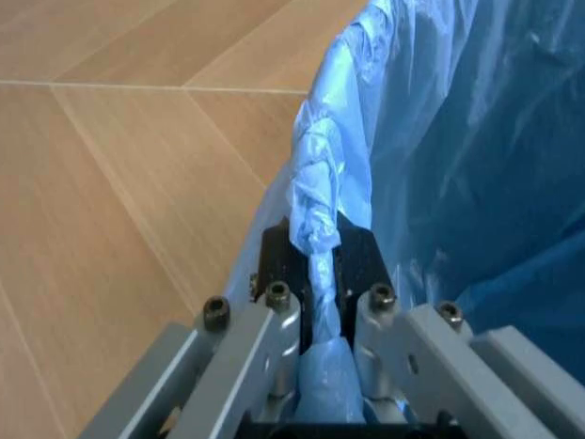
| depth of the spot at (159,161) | 0.370 metres |
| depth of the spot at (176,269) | 0.322 metres |
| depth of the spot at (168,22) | 0.458 metres |
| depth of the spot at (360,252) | 0.110 metres |
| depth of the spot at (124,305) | 0.306 metres |
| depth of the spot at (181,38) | 0.447 metres |
